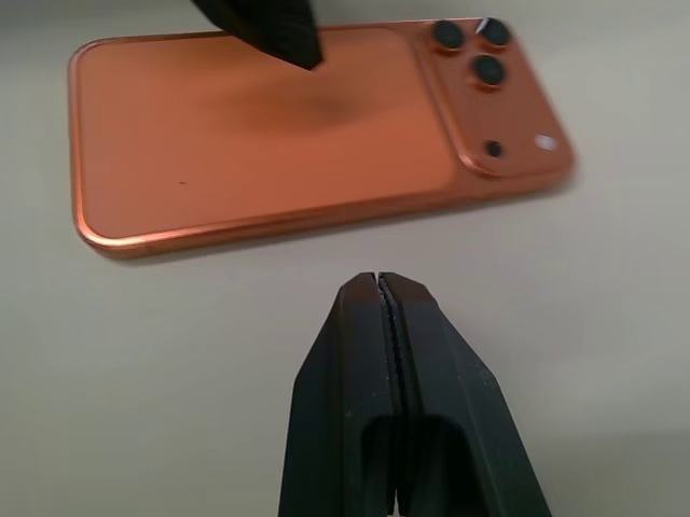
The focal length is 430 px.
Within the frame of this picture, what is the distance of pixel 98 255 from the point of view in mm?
120

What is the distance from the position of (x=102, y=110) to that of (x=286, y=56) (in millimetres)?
59

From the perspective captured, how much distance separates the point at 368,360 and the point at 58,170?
0.119m

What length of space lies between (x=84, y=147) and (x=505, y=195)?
0.137 meters

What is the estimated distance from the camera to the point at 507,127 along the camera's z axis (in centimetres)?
15.3

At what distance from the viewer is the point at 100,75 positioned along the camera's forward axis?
133 millimetres

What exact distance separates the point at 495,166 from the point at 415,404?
10.9 centimetres

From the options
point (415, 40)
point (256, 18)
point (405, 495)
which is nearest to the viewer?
point (405, 495)

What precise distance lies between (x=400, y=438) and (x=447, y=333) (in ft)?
0.062

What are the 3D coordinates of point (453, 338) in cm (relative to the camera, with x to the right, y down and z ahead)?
(1.9, 1.3, 6.9)

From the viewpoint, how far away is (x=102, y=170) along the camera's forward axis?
122mm

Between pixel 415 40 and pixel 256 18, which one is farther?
pixel 415 40

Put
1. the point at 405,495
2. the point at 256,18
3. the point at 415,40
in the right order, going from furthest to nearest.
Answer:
the point at 415,40
the point at 256,18
the point at 405,495

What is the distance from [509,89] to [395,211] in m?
0.072

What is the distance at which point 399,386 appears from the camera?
63mm

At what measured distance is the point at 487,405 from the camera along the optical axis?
6.1cm

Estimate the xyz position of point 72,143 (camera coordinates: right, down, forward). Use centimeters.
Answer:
(-7.9, -3.4, 12.5)

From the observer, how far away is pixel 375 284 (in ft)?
0.280

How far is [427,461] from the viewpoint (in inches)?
2.37

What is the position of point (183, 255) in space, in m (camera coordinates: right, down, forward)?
(-0.045, -0.001, 0.123)

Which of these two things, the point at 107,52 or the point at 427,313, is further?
the point at 107,52

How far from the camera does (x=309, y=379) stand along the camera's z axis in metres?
0.066

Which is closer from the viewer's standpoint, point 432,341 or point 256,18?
point 432,341
